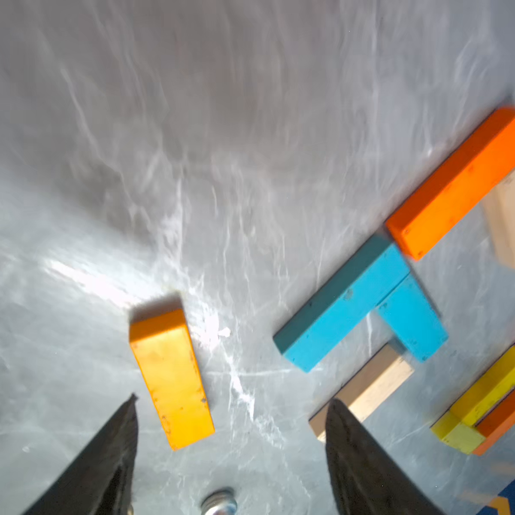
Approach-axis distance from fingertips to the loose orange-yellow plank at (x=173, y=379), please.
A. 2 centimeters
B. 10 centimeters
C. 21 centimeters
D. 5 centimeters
D
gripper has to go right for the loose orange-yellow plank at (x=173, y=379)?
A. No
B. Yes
A
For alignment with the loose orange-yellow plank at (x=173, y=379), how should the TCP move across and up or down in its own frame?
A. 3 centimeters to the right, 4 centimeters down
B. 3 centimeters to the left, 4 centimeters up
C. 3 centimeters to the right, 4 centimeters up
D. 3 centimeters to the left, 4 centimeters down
D
